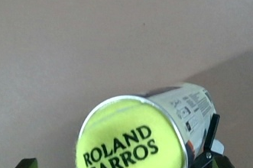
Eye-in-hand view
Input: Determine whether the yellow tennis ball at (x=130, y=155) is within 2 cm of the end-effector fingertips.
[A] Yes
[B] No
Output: A
